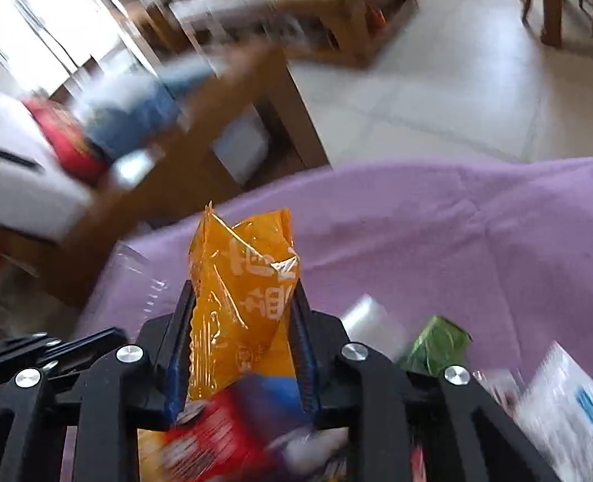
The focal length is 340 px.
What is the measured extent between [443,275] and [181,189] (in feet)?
2.63

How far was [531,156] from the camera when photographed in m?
1.02

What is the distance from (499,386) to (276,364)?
0.15m

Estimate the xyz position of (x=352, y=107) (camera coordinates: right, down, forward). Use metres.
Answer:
(0.269, -0.598, 1.471)

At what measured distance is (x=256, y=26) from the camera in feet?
6.40

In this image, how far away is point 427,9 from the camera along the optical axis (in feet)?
5.52

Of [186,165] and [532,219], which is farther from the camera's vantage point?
[186,165]

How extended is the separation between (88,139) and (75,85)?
6.691 ft

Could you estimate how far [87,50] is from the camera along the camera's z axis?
226.1 centimetres

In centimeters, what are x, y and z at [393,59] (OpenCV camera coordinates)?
(53.3, -90.8, 154.4)

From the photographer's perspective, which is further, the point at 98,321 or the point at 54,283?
the point at 54,283

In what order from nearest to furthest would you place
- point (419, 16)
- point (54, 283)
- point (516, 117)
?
point (54, 283) → point (516, 117) → point (419, 16)

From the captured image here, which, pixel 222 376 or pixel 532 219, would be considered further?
pixel 532 219

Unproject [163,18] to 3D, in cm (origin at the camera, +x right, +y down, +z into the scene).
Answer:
(-106.4, -186.2, 227.2)

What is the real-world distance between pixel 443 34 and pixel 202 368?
2.01 meters

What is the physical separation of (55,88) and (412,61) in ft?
8.78

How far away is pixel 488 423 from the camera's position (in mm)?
60

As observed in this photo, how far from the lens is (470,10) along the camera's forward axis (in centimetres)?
154.0

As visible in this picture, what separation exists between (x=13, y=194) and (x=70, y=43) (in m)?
2.94

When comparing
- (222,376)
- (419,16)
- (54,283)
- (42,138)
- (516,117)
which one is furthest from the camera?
(419,16)

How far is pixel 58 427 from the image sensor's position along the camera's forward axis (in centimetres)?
6.2

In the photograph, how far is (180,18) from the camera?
81.47 inches

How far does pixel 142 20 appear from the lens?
7.827 ft
